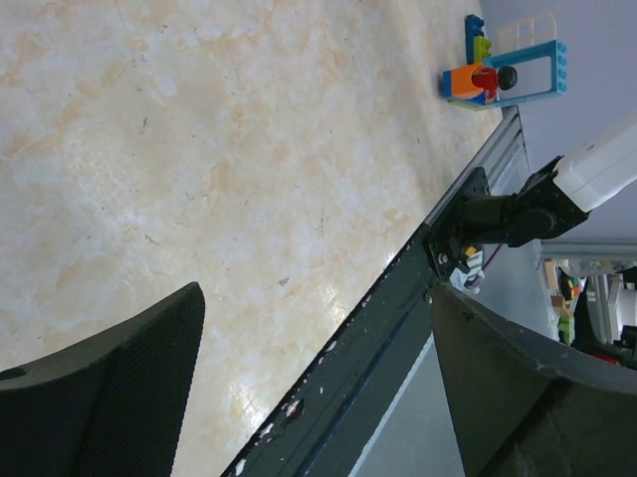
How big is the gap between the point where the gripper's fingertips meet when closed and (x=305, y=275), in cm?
21.7

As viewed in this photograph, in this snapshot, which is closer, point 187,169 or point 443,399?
point 187,169

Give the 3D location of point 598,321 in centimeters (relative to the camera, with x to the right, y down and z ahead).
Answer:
(88.9, 26.4, 135.5)

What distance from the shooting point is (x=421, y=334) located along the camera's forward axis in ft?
1.656

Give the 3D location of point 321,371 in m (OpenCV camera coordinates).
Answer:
(0.003, 0.117, 0.380)

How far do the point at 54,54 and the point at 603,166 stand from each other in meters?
0.467

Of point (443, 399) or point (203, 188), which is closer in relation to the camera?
point (203, 188)

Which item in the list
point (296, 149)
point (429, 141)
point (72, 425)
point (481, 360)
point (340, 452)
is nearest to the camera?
point (72, 425)

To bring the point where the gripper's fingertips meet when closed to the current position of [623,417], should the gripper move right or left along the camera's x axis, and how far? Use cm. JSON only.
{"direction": "right", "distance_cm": 4.0}

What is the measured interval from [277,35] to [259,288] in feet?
0.657

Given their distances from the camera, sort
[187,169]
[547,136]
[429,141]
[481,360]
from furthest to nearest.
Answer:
[547,136] → [429,141] → [187,169] → [481,360]

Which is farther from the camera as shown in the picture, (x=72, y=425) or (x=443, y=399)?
(x=443, y=399)

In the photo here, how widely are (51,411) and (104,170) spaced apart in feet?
0.677

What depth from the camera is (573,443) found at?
6.6 centimetres

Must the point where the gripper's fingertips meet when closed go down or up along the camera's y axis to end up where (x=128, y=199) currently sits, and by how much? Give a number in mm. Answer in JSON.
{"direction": "up", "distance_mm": 43}

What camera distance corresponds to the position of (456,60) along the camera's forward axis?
22.91 inches

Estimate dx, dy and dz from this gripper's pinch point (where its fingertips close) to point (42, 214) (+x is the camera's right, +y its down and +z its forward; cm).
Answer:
(-14.2, -3.2, 7.1)

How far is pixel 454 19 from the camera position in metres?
0.577

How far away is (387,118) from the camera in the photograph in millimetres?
458

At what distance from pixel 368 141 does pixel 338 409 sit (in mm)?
261

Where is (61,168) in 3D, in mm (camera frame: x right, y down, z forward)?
(-137, -37, 227)

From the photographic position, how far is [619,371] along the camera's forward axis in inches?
3.08

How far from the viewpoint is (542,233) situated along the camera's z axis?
481 mm

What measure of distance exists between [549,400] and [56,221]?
0.777ft

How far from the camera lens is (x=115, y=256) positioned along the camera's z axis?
0.815ft

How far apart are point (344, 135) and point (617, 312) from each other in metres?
1.313

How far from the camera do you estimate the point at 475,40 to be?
1.956 feet
